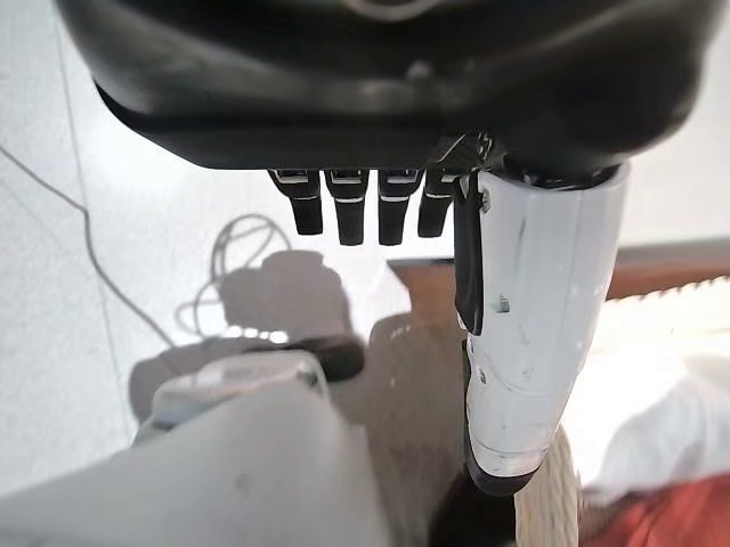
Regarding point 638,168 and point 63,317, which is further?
point 638,168

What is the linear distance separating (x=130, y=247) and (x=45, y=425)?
23.5 cm

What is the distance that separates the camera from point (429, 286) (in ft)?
1.923

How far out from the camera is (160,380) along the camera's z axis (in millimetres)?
477

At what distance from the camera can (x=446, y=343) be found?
58.2cm

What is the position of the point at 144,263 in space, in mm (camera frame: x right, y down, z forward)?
(-301, -4, 484)

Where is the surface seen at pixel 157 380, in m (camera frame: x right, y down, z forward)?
(-0.279, 0.145, 0.477)

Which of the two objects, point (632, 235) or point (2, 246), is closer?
point (2, 246)

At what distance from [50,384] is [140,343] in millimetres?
108

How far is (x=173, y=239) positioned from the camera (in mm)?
496

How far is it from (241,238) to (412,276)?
0.851 feet

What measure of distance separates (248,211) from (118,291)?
0.192 m

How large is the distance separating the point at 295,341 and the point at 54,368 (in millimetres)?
290

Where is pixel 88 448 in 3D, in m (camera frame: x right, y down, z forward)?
(-0.353, 0.223, 0.453)

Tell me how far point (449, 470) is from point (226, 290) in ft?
1.391

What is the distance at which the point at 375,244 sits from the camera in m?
0.571

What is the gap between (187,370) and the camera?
19.13 inches

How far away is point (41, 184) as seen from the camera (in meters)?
0.464

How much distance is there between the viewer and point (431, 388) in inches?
22.37

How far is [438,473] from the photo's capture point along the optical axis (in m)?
0.557

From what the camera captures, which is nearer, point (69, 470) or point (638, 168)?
point (69, 470)
